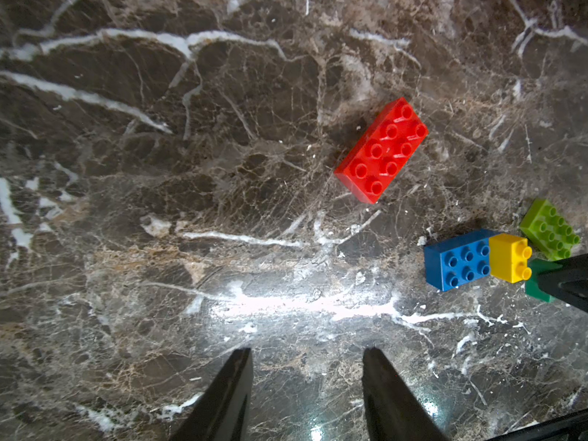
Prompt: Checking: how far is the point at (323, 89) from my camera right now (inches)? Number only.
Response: 6.7

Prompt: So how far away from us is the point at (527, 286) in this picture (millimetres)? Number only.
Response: 226

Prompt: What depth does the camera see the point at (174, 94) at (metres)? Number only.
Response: 0.152

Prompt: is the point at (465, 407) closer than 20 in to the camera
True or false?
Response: True.

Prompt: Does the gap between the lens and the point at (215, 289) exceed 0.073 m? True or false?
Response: True.

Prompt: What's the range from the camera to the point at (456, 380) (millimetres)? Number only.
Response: 240

